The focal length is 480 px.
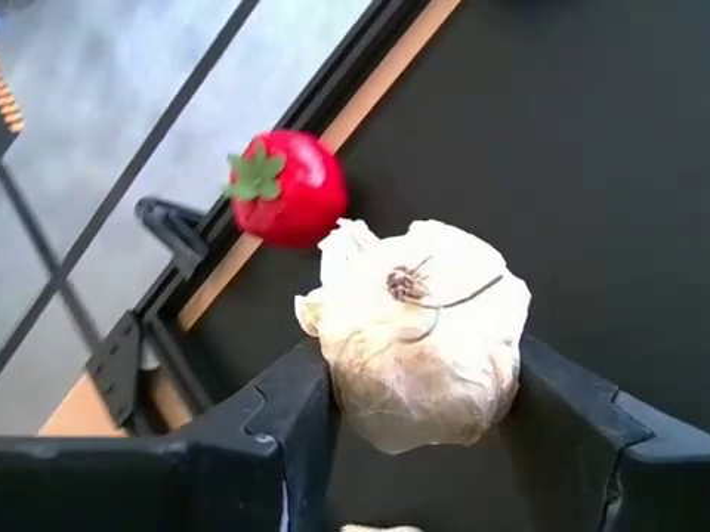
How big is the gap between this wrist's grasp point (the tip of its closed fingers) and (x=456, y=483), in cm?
17.1

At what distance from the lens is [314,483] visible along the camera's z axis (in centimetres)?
8.4

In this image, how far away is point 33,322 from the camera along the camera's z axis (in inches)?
73.84

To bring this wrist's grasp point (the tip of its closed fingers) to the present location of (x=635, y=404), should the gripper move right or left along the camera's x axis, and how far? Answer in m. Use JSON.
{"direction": "right", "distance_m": 0.027}

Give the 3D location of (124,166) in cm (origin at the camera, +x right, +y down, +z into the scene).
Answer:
(-82.6, -35.9, 175.2)

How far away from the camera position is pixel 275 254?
1.061 ft

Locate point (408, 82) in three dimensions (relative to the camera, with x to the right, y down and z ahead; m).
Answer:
(0.033, -0.113, 0.294)

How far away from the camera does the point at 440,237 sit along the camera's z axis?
91 mm

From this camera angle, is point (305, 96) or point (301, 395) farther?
point (305, 96)

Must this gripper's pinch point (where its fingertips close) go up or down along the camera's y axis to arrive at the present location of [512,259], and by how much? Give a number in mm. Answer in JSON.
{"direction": "up", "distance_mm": 24}

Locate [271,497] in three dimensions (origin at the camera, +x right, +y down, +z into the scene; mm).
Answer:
(-11, 31, 63)

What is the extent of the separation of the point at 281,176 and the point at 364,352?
0.188 metres

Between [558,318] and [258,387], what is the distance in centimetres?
19.7

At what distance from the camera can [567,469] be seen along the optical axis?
0.071 m

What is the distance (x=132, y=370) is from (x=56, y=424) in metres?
0.125

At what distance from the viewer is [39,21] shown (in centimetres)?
216.4

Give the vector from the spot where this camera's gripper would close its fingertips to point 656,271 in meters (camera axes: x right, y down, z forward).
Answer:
(0.127, -0.018, 0.109)

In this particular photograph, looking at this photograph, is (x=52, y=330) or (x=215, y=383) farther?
(x=52, y=330)

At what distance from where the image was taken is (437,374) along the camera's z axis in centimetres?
8.1

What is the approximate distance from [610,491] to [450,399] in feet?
0.090

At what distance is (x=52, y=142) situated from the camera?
1985 millimetres

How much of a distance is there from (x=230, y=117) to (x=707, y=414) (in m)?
1.559

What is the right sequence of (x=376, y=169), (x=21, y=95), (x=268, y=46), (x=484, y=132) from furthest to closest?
1. (x=21, y=95)
2. (x=268, y=46)
3. (x=376, y=169)
4. (x=484, y=132)

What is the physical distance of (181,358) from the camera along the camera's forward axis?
327 millimetres

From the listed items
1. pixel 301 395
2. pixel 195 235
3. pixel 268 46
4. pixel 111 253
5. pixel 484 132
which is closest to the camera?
pixel 301 395

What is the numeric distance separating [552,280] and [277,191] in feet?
0.489

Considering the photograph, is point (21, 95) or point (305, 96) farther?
point (21, 95)
